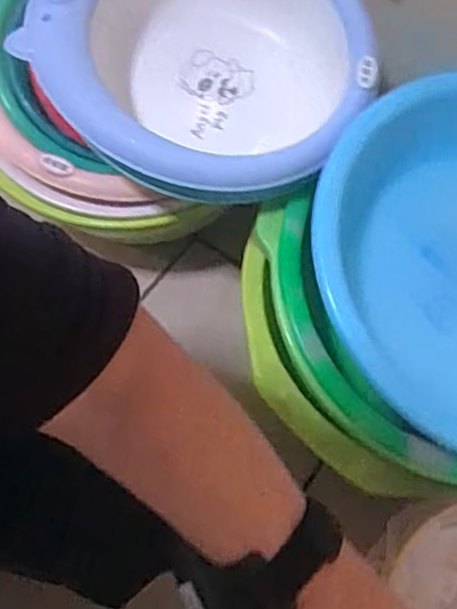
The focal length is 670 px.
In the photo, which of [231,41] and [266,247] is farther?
[231,41]

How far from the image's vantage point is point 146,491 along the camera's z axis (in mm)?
343

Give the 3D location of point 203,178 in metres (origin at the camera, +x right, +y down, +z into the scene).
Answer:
(-0.021, -0.106, 0.559)

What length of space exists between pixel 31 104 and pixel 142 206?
0.152m

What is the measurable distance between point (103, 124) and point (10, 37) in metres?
0.124

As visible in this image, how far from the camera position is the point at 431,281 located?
2.123 ft

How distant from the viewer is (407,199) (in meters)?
0.622

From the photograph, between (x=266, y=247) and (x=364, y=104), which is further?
(x=266, y=247)

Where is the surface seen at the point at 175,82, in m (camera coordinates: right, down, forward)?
(-0.054, -0.229, 0.678)

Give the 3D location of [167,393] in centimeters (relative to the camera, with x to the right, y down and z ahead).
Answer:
(-2.8, 4.1, 31.9)

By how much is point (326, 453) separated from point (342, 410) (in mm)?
71

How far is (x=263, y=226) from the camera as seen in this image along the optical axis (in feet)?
2.037

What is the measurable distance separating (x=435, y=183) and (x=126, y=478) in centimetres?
41.1

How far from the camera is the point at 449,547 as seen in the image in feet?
2.136

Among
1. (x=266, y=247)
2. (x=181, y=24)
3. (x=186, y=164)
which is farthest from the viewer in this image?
(x=181, y=24)

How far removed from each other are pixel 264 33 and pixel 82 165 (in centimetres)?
23.8

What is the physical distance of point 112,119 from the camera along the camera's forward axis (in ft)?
1.817

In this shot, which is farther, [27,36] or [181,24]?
[181,24]

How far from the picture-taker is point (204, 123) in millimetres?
671

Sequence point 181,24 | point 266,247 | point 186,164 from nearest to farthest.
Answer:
1. point 186,164
2. point 266,247
3. point 181,24

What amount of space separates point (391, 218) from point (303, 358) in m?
0.157

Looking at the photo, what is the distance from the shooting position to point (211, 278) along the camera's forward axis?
86.4cm

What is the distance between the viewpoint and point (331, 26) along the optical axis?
0.670m
